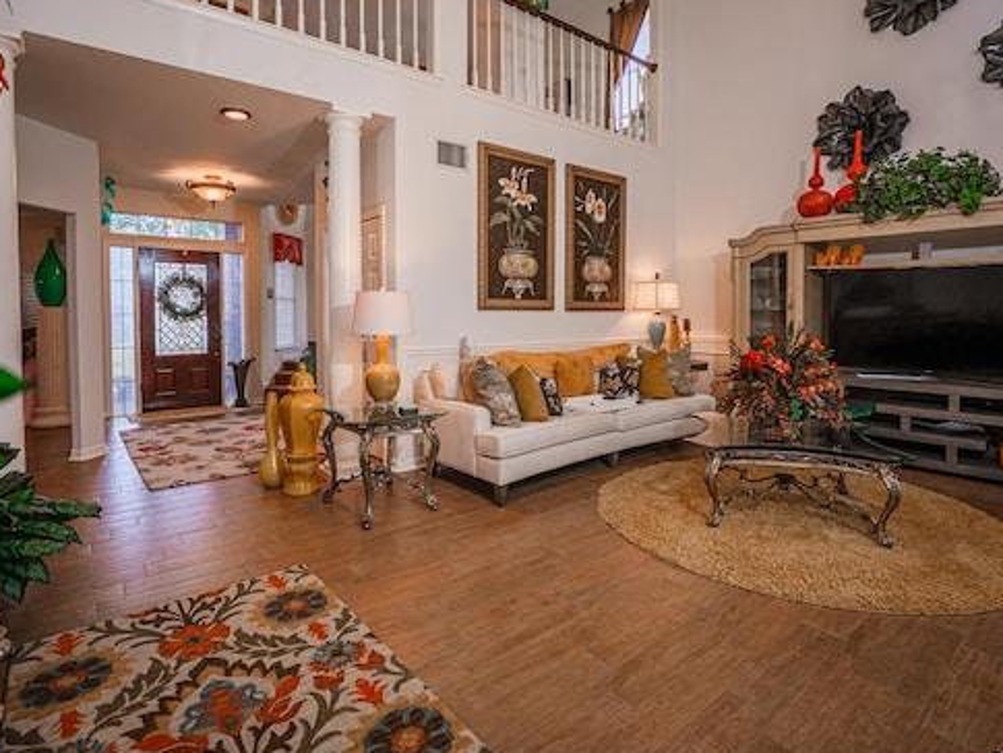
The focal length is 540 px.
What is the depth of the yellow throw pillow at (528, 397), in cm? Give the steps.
Endpoints: (518, 365), (537, 422)
Physical size ~ 39.6 cm
Size in pixels = sqrt((537 - 518)**2 + (422 - 365)**2) = 60 px
Distance from the camera = focal length * physical size / size in pixels = 540 * 39.6 / 60 = 356.4 cm
